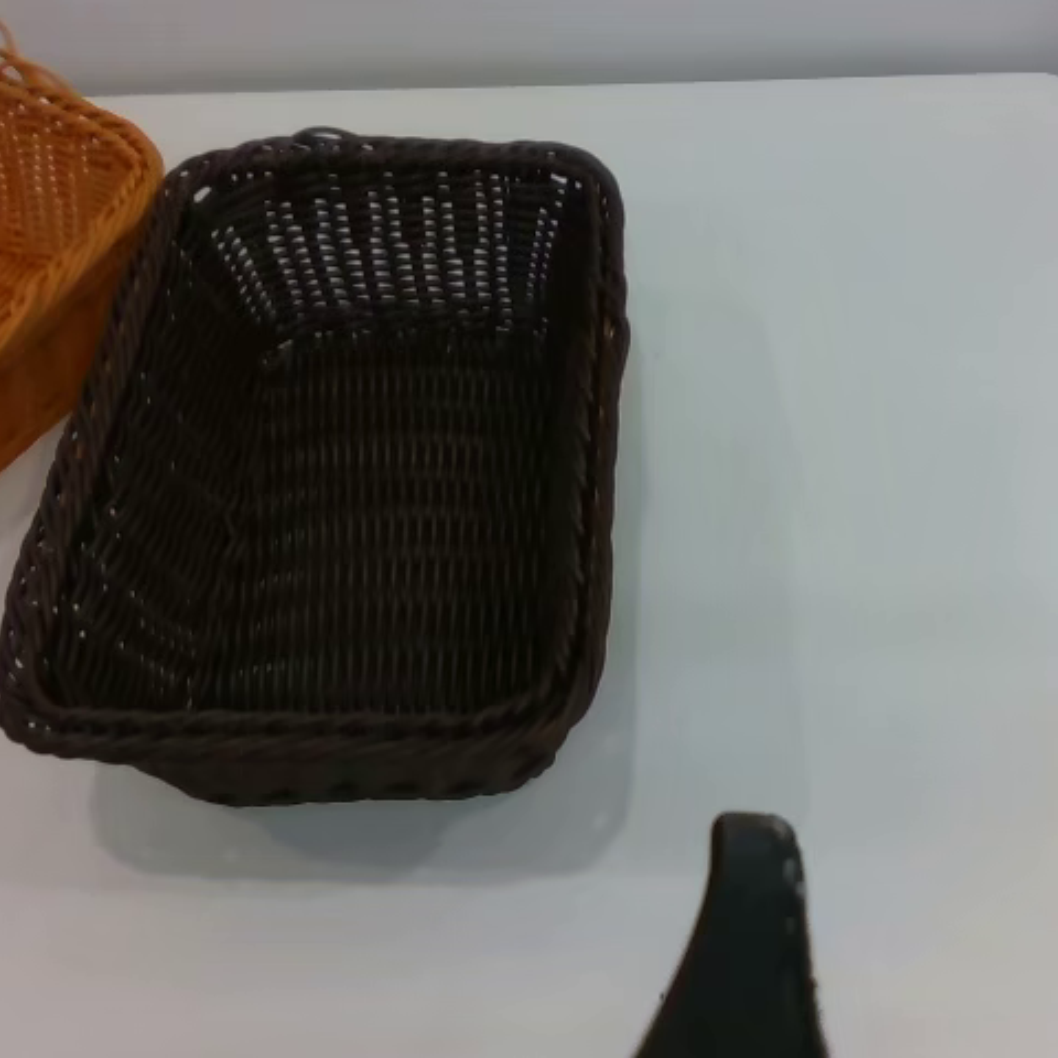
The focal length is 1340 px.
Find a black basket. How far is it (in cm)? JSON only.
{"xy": [340, 488], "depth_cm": 59.1}
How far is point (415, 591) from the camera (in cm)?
55.9
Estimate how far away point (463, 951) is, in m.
0.473
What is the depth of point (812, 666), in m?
0.537
